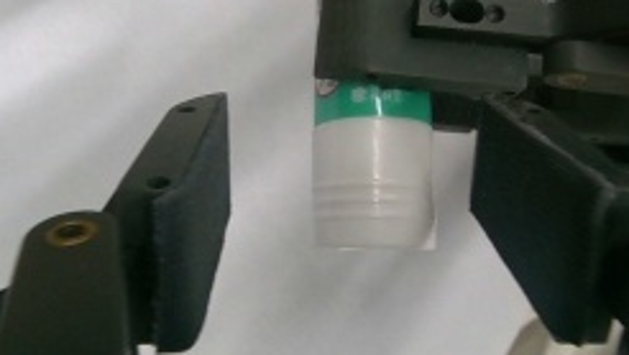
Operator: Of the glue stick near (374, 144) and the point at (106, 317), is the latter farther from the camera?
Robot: No
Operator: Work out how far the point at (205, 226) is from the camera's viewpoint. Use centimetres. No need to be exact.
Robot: The depth is 9cm.
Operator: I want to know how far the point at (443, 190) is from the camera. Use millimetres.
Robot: About 230mm from the camera.
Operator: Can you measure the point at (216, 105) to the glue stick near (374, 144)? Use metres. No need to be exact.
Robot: That's roughly 0.03m.
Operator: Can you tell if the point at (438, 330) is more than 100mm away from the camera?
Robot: Yes
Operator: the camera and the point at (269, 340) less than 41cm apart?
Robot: Yes
